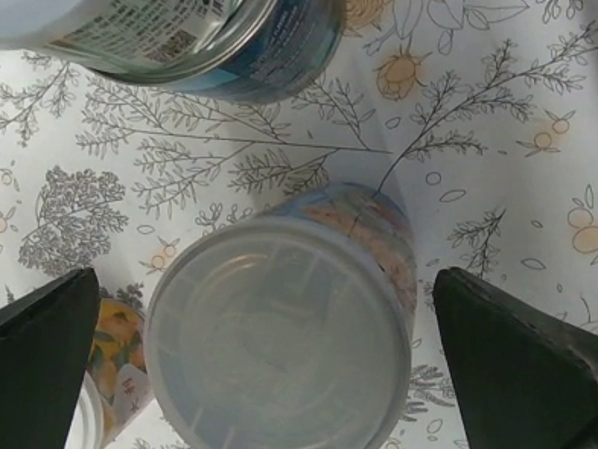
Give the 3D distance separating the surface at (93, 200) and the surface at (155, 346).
0.18 meters
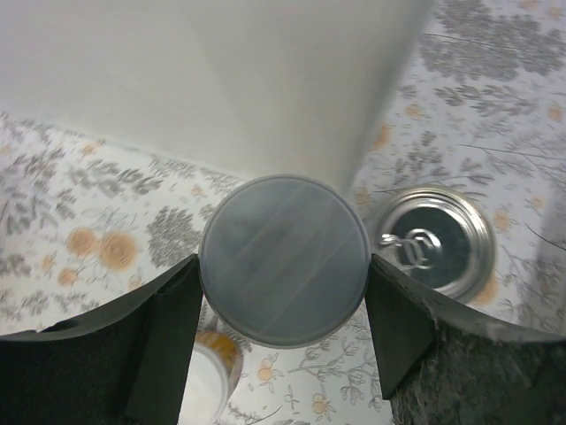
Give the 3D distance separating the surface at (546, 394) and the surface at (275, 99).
0.36 meters
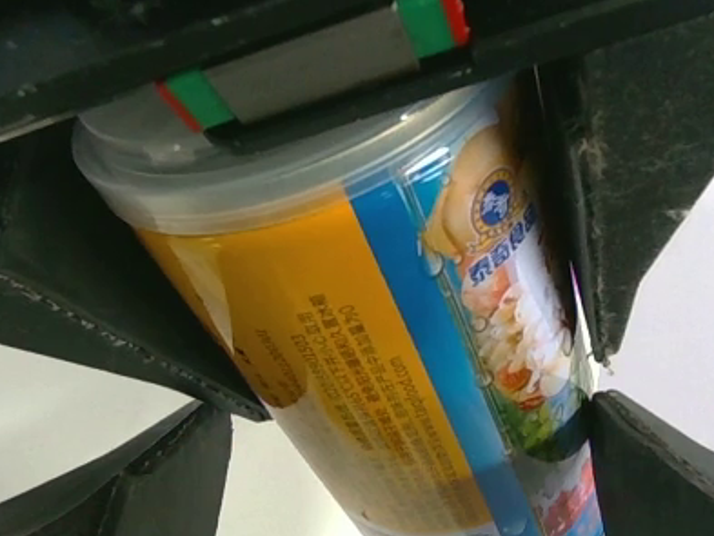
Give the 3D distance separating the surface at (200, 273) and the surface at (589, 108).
0.05 meters
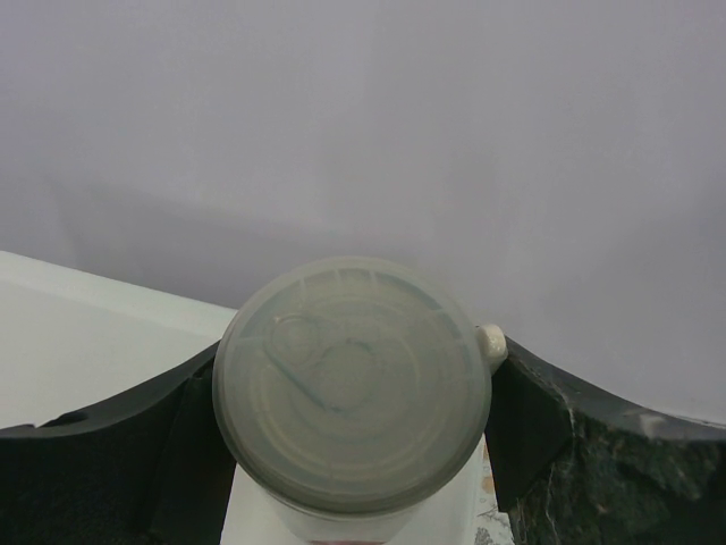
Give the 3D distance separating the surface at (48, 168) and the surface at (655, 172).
0.53 meters
